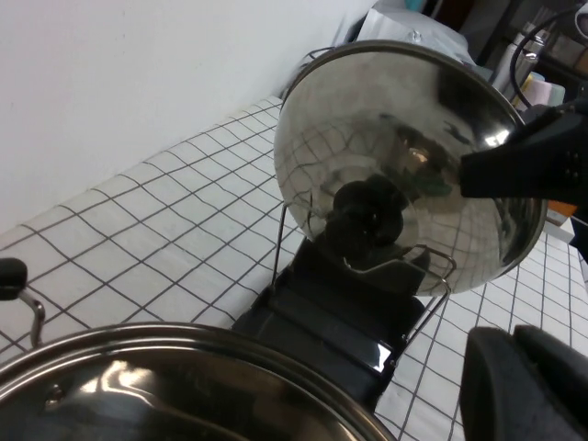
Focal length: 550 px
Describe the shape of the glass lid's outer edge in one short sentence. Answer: The edge of the glass lid is round.
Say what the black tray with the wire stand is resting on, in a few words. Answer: A white surface with grid lines
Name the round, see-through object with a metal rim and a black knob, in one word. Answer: Lid
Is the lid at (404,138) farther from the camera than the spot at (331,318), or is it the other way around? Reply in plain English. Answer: It's the spot at (331,318).
